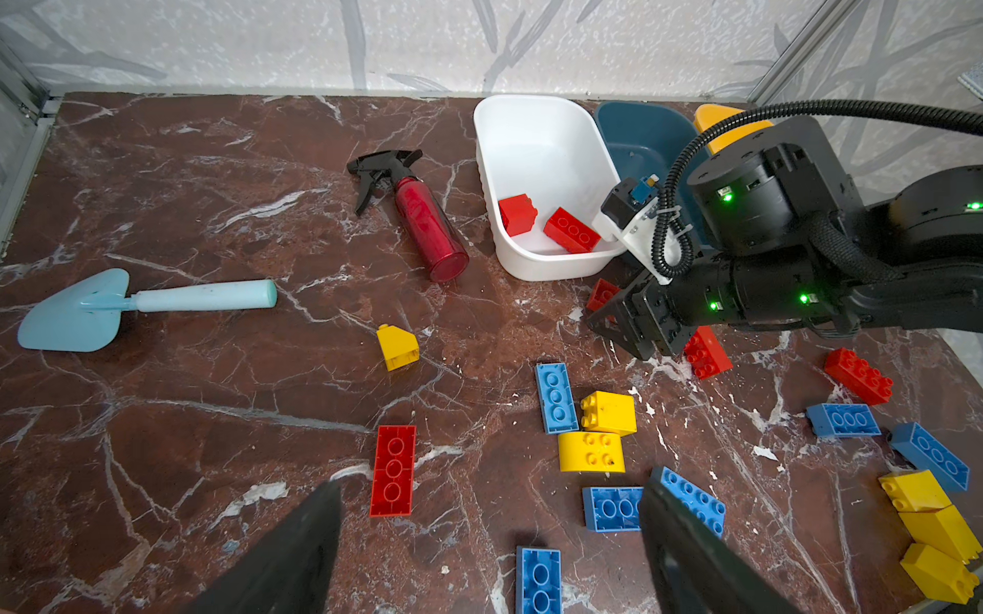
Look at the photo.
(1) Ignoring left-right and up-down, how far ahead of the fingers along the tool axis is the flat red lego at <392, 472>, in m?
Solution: 0.135 metres
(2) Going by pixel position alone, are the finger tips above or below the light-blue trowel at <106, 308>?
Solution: below
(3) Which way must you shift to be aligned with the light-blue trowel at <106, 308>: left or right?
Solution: left
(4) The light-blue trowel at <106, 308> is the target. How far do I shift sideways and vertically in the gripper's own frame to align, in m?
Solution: left by 0.322 metres, down by 0.045 metres
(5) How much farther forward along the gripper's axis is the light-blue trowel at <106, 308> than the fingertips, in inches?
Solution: 8.0 inches
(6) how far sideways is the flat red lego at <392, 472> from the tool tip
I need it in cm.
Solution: left by 7.7 centimetres
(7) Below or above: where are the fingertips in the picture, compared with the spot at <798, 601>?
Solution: above
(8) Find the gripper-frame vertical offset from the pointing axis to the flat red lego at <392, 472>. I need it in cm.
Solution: down by 15.3 centimetres
